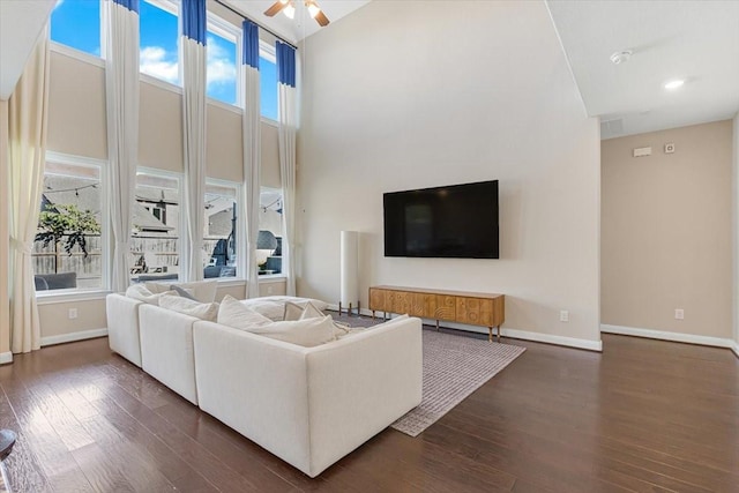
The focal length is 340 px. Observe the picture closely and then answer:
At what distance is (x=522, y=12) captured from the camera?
14.6 ft

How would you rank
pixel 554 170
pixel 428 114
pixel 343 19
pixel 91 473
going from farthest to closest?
pixel 343 19
pixel 428 114
pixel 554 170
pixel 91 473

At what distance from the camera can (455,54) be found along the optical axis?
16.6 ft

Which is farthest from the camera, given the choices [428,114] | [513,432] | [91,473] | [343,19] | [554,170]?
[343,19]

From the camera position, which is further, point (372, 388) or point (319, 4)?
point (319, 4)

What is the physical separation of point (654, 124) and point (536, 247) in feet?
6.58

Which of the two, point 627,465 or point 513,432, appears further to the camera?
point 513,432

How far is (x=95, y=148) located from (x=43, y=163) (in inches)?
26.3

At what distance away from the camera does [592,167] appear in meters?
3.97

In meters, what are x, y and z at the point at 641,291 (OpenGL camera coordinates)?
(3.56, -0.59, -4.51)

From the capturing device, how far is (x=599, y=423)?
7.73 feet

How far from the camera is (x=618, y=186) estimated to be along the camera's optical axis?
4.66m

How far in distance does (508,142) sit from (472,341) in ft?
8.68

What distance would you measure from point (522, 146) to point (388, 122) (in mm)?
2247

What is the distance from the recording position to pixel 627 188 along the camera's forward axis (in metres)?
4.59

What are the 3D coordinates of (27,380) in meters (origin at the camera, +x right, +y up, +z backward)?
(-3.08, -1.20, -3.10)

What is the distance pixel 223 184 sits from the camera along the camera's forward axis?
620 cm

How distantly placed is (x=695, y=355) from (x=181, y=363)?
202 inches

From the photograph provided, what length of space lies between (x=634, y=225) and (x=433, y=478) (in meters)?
4.44

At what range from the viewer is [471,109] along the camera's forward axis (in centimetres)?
489

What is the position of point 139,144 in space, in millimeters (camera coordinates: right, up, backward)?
(-3362, 1483, -5027)

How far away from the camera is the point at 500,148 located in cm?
464

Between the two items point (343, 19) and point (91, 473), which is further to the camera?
point (343, 19)
